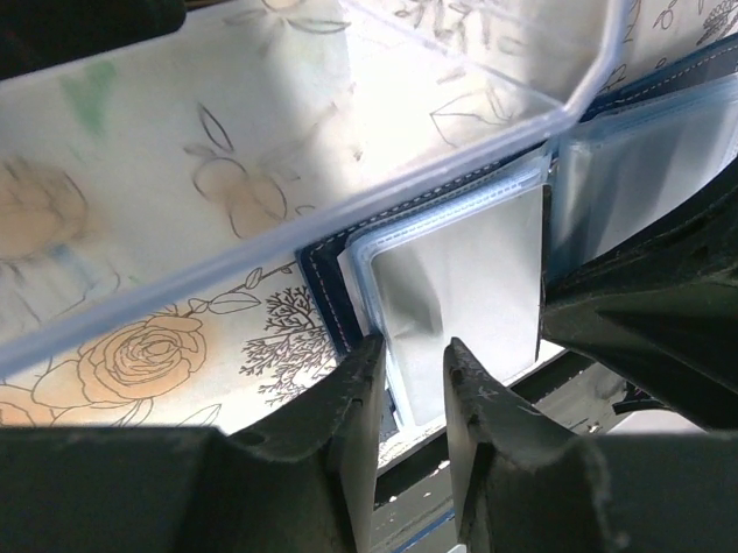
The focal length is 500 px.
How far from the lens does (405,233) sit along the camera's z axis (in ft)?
0.416

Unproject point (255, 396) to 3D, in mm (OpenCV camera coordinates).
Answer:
(-31, 34, 144)

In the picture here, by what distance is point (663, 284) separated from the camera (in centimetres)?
12.1

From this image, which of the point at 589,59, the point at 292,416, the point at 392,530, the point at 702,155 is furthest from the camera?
the point at 392,530

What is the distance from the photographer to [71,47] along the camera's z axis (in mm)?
78

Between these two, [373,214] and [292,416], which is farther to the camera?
[373,214]

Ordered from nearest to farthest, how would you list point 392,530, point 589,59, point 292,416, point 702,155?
point 292,416 < point 589,59 < point 702,155 < point 392,530

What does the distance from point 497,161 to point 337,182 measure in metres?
0.046

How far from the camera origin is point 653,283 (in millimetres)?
124

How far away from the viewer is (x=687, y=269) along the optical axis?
4.50 inches

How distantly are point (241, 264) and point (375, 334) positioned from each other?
1.77 inches

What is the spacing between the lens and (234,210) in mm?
107

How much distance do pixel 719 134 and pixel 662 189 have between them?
24 mm

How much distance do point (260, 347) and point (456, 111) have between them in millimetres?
78

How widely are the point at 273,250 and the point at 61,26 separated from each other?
0.056 metres

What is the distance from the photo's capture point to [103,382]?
116 mm

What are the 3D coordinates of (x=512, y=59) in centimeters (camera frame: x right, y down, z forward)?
(3.5, -5.3, 11.9)

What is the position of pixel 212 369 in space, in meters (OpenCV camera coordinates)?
(-0.039, 0.023, 0.130)

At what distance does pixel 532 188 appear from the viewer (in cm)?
13.7

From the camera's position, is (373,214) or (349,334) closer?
(373,214)

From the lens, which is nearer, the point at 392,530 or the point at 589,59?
the point at 589,59

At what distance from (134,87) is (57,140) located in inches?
0.57

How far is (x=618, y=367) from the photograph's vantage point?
0.523 ft
